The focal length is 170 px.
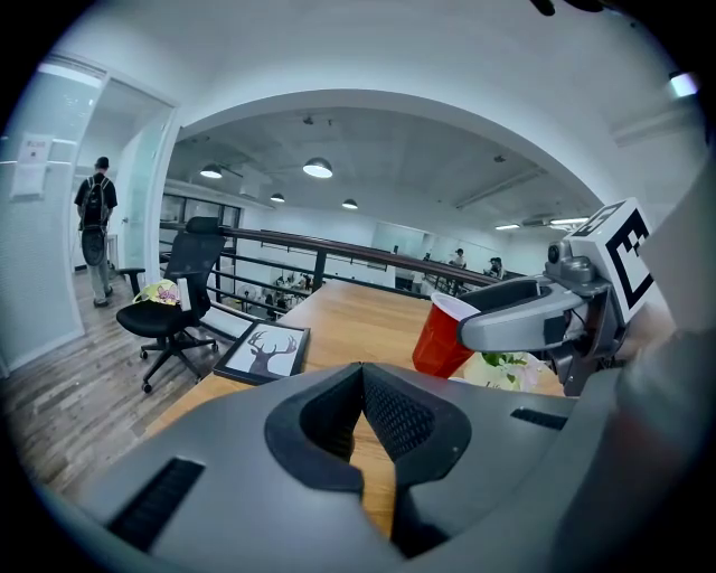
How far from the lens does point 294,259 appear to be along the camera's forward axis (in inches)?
255.20

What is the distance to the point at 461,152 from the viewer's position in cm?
276.0

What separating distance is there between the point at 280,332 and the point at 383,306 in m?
0.485

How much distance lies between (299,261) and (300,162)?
11.666 feet

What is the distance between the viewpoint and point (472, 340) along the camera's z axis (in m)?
0.109

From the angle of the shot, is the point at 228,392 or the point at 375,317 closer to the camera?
the point at 228,392

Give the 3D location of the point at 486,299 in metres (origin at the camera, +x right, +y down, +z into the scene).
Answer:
(0.151, 0.017, 0.172)

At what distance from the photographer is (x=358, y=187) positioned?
5183 mm

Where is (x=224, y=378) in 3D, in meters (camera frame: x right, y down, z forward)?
(-0.238, 0.167, 0.228)

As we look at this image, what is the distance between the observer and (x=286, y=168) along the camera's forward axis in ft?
14.602

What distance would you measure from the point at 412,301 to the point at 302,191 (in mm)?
6228

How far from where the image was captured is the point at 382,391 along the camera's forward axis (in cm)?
8.2

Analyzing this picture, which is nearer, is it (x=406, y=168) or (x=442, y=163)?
(x=442, y=163)

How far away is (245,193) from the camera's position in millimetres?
3975

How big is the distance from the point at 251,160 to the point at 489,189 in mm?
6843

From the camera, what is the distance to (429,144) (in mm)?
2850

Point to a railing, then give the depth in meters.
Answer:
[319, 268], 1.169 meters

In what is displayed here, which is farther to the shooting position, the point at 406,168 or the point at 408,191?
the point at 408,191
